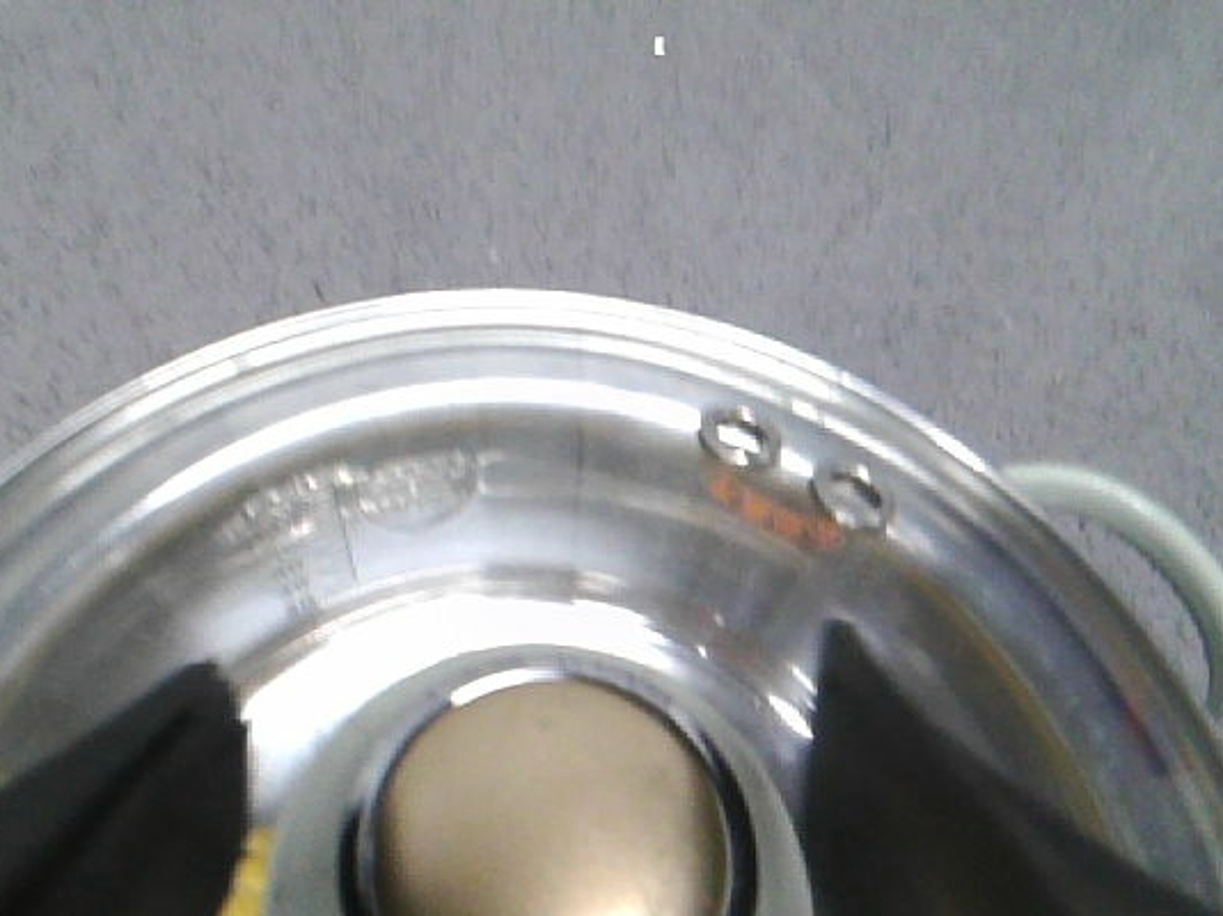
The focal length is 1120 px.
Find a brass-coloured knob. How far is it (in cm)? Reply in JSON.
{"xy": [548, 880], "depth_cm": 11.9}
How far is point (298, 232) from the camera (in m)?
0.423
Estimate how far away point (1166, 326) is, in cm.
42.2
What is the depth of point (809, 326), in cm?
41.4
